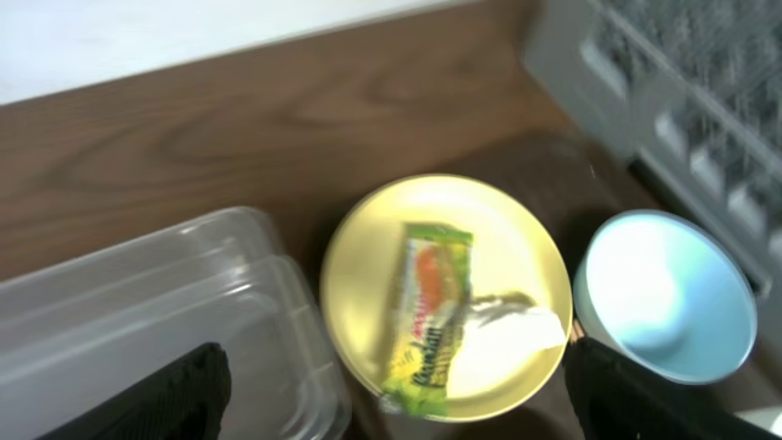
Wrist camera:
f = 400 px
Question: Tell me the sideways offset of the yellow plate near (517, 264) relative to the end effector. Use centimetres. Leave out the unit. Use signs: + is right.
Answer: 10.0

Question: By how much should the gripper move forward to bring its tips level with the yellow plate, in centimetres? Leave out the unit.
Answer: 20.3

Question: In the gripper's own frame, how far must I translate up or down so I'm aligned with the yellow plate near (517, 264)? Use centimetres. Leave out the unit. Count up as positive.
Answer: -10.1

